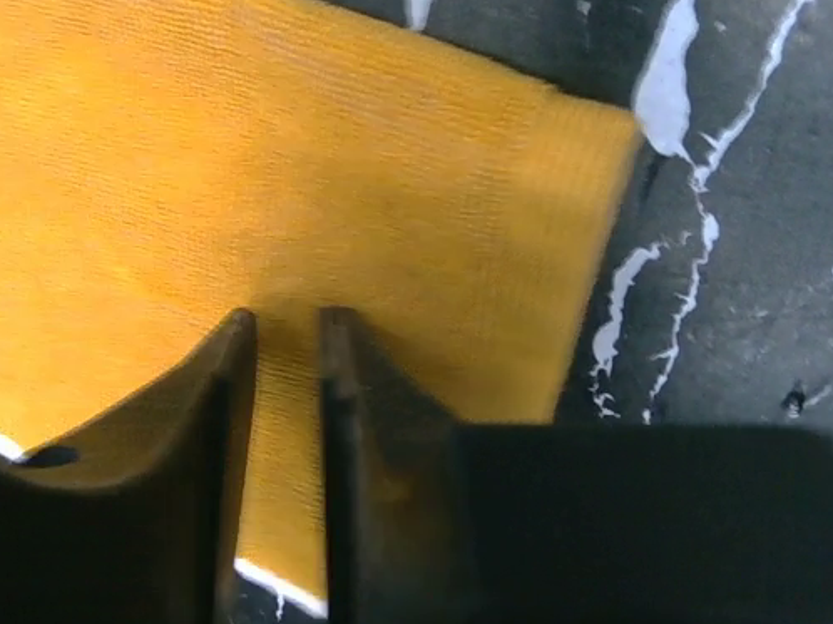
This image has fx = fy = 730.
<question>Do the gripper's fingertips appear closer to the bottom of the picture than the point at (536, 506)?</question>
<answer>no</answer>
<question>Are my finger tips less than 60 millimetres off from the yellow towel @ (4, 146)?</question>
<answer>no</answer>
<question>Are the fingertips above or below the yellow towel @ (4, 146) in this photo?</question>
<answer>below</answer>
